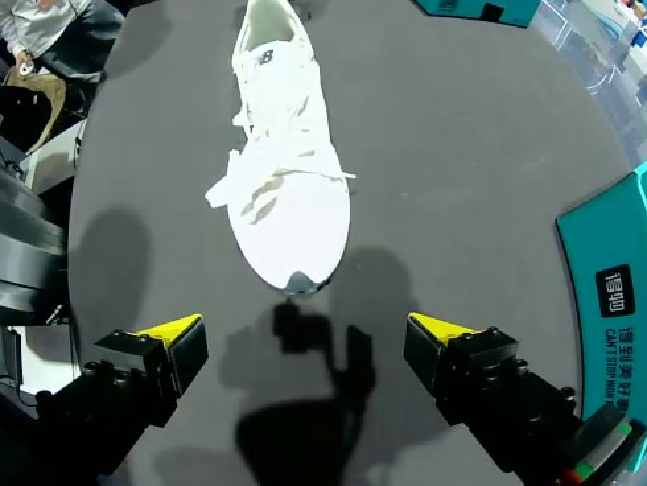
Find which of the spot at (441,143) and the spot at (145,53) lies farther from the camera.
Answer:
the spot at (145,53)
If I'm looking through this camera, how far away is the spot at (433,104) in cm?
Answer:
29.8 centimetres
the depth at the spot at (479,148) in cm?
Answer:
28.3 centimetres
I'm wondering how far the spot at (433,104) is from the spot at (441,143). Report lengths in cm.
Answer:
5.8 centimetres
